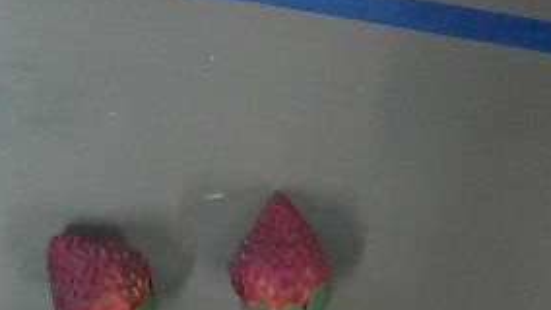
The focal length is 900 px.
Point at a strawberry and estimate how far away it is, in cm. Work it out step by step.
Pixel: (278, 268)
Opposite edges: (239, 293), (316, 242)
Span in the image = sqrt((316 - 239)^2 + (293 - 242)^2) = 92 px
Physical span ≈ 2.8 cm
Distance = focal length * physical span / span in the image = 900 * 2.8 / 92 = 27.4 cm
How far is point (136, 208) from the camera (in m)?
0.29
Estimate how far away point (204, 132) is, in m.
0.29
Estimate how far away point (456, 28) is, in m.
0.28
